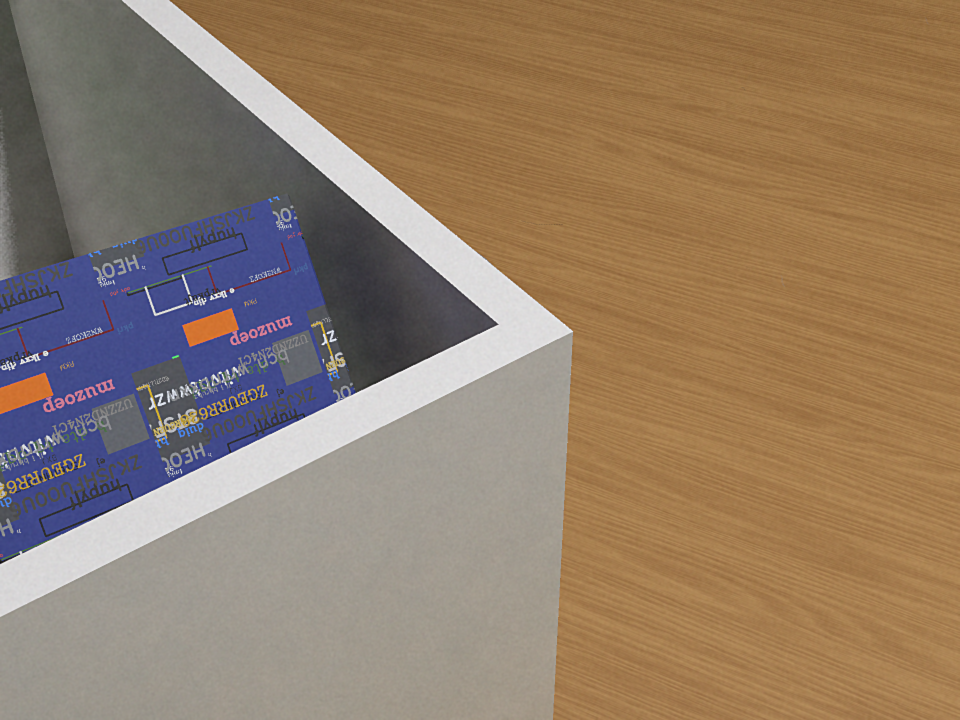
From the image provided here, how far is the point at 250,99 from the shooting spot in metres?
0.441

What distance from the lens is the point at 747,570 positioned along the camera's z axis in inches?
22.67

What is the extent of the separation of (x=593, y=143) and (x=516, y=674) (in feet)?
1.503

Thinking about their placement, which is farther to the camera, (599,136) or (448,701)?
(599,136)

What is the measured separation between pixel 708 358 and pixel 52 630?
43.8 centimetres

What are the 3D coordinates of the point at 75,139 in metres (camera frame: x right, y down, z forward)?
(-0.185, -0.101, 0.621)

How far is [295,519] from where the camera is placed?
326 millimetres

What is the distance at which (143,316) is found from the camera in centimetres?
35.1

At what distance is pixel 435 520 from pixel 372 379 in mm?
92

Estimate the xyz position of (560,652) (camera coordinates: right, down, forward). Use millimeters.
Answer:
(32, 118, 545)

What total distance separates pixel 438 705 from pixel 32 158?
387 millimetres

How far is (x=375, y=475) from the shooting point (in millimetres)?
335

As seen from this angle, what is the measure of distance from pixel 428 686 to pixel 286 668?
2.48 inches

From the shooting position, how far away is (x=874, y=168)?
0.804 m

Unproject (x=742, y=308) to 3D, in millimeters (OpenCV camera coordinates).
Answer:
(137, -27, 707)

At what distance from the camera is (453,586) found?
0.384 meters

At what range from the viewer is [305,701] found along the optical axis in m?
0.371

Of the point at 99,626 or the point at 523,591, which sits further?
the point at 523,591

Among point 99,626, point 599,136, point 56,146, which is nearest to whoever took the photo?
point 99,626

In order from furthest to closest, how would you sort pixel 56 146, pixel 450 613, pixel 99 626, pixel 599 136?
pixel 599 136, pixel 56 146, pixel 450 613, pixel 99 626

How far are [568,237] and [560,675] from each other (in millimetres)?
291

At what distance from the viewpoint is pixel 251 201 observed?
46.8 cm
